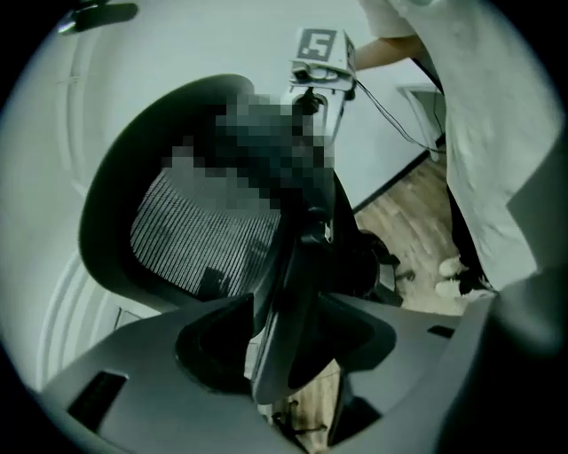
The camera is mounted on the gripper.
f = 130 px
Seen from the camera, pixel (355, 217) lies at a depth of 1.2 metres.
